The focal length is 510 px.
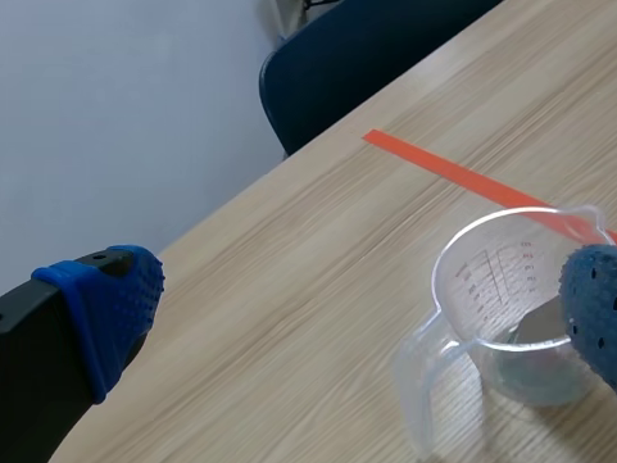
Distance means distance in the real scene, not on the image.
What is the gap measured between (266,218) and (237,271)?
0.244 feet

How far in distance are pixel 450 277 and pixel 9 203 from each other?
0.88 m

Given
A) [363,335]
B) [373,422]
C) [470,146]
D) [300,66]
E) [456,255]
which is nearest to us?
[456,255]

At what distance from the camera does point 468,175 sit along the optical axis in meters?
0.46

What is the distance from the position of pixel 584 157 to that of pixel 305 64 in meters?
0.40

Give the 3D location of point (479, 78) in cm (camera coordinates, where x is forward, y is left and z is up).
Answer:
(57.7, -19.6, 17.5)

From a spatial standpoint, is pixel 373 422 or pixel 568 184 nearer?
pixel 373 422

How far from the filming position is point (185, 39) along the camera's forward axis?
165.3 centimetres

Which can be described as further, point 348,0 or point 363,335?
point 348,0

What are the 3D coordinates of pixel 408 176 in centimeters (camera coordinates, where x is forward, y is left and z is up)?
(50.1, -9.9, 5.5)

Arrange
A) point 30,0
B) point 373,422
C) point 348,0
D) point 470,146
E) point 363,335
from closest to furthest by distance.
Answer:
point 373,422, point 363,335, point 470,146, point 348,0, point 30,0

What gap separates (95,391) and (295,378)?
30.0 cm

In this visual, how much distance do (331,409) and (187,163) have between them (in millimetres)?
1082

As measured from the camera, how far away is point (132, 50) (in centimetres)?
147.0

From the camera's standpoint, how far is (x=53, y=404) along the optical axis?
0.08m

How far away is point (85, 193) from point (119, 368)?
3.401 ft

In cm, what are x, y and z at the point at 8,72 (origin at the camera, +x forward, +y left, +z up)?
(114.4, 67.0, 35.5)

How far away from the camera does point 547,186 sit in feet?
1.36

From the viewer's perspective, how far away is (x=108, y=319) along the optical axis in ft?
0.32

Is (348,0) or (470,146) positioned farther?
(348,0)

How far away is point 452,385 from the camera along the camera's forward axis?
1.062 feet

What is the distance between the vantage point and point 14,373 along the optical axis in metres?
0.07

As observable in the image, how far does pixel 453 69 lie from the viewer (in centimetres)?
61.6
